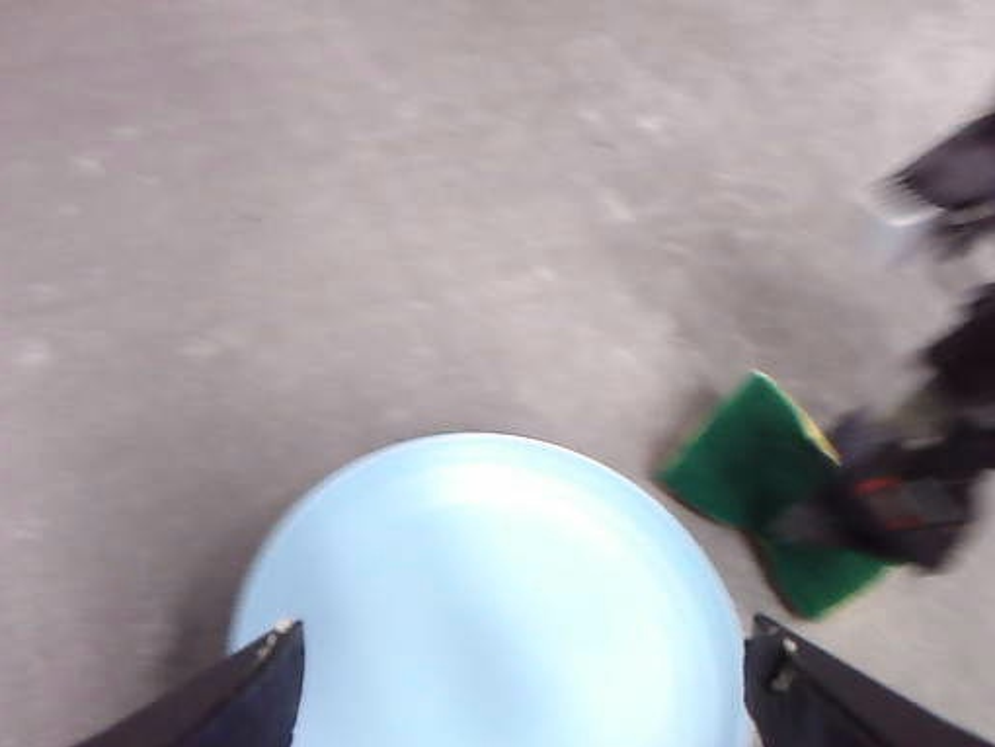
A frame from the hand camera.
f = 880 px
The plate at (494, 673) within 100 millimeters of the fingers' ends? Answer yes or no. no
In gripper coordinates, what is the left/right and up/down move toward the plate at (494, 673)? 13 millimeters to the left and 136 millimeters down
